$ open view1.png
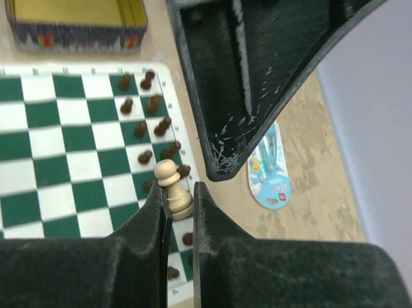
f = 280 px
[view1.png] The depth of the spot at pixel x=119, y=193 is thirty-four centimetres.
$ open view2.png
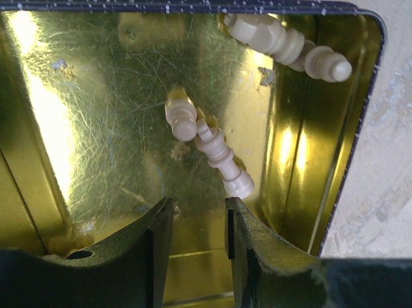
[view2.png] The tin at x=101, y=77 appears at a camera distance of fourteen centimetres.
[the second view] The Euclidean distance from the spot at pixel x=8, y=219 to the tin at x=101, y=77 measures nine centimetres.
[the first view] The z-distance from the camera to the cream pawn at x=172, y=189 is thirteen centimetres.
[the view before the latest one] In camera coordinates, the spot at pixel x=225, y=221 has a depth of nine centimetres.
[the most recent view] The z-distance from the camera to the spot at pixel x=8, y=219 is fifteen centimetres.
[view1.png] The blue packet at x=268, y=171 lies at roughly forty-five centimetres from the camera.
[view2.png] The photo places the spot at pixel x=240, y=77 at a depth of fifteen centimetres.
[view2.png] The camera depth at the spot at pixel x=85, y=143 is sixteen centimetres.
